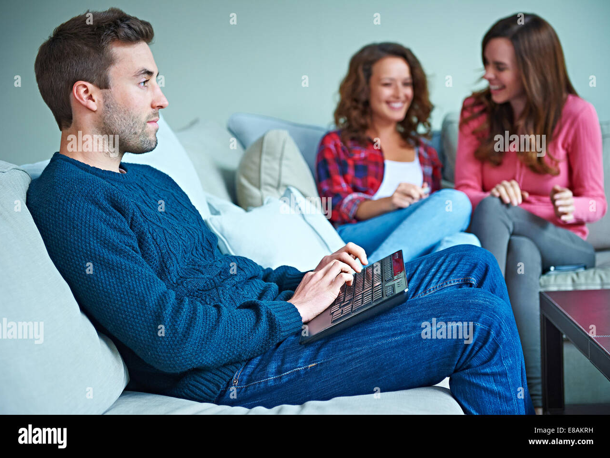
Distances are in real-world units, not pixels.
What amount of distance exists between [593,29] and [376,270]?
2252mm

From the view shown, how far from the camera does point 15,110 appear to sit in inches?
63.9

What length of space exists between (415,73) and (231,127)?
83cm

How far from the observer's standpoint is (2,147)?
161cm

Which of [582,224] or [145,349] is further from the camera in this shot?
[582,224]

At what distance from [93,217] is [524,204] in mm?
1561

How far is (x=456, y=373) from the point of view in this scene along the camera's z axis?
86 cm

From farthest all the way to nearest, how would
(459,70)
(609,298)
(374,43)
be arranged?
1. (459,70)
2. (374,43)
3. (609,298)

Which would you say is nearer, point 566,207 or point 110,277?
point 110,277

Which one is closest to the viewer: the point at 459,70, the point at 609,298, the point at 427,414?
the point at 427,414

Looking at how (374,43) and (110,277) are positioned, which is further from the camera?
(374,43)

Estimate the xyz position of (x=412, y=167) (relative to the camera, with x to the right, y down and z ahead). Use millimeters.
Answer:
(442, -255, 2160)

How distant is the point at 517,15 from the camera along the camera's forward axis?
1.93 metres

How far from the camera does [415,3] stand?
2.57 metres

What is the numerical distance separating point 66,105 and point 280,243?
61 cm

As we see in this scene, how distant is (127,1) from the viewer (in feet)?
7.14

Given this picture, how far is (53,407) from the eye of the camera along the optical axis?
2.38 ft

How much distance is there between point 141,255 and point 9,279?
0.22 meters

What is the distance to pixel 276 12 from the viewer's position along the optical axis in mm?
2522

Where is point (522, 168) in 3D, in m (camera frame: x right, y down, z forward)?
(0.82, -0.23, 1.96)

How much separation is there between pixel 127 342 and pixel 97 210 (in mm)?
222

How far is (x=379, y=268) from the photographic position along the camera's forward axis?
41.2 inches
